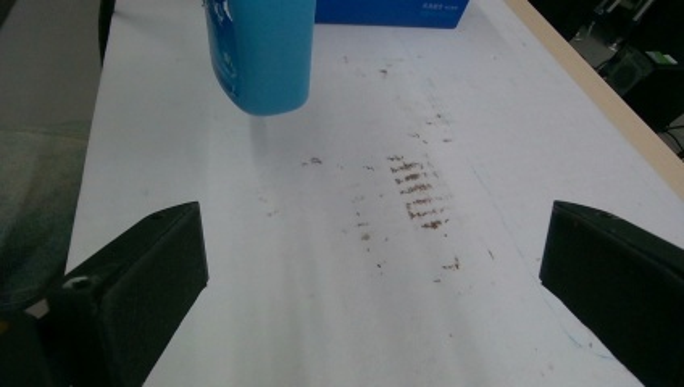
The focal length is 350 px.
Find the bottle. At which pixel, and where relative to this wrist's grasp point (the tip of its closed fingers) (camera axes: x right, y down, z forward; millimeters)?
(263,52), offset (-44, -71, 47)

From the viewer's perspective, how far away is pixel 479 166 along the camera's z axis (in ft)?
1.014

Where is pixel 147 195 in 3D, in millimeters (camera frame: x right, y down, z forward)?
(-132, 2, 238)

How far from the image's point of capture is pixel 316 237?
243 mm

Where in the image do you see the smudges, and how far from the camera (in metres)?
[415, 189], 0.282 metres

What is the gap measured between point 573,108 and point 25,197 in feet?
1.886

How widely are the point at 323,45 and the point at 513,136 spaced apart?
214 mm

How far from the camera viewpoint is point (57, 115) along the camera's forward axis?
1.110m

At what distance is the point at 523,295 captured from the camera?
0.806 feet

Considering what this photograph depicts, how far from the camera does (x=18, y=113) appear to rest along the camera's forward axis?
1.086m

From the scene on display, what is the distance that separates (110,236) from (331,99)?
0.206 metres

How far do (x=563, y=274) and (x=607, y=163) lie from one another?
13.06 inches

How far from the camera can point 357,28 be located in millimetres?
400

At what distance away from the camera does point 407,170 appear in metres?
0.292

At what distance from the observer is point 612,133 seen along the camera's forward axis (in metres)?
0.375

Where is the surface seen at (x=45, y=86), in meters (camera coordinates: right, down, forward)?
(-0.990, -0.357, 1.166)

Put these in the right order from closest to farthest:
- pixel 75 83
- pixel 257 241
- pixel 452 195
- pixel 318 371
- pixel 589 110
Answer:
pixel 318 371 < pixel 257 241 < pixel 452 195 < pixel 589 110 < pixel 75 83

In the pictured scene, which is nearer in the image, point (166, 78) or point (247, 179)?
point (247, 179)
